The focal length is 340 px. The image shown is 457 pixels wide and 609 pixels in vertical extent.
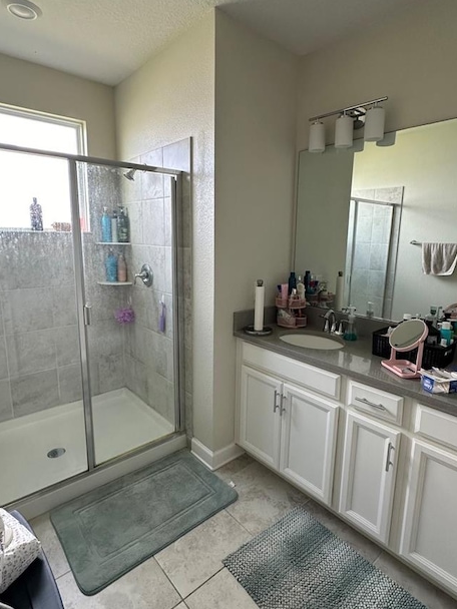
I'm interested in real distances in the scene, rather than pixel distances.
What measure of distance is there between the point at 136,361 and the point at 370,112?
230cm

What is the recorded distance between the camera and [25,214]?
2325 mm

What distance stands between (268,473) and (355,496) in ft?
2.25

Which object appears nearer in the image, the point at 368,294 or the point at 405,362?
the point at 405,362

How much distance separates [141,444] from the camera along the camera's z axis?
7.83 ft

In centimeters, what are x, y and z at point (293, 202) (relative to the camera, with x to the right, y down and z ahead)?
(46, -72, 239)

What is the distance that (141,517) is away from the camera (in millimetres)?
1901

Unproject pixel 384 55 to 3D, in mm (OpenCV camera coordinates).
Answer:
(860, -1371, 1838)

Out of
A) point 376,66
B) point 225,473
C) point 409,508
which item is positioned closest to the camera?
point 409,508

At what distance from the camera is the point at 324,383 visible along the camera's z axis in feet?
5.67

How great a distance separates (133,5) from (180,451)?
270 centimetres

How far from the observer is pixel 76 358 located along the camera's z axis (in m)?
2.69

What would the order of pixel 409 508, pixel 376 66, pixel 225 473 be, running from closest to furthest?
pixel 409 508 < pixel 376 66 < pixel 225 473

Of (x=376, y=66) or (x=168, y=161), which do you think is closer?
(x=376, y=66)

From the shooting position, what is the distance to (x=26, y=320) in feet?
8.32

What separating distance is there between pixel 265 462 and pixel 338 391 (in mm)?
778

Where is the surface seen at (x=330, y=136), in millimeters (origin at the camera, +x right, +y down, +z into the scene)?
(649, -1066, 2142)

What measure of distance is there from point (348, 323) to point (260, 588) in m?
1.39

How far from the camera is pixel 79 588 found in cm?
153

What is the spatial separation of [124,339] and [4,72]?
2.01 metres

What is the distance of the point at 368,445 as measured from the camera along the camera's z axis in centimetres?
159

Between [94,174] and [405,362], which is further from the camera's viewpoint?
[94,174]

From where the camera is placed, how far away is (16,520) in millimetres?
1119
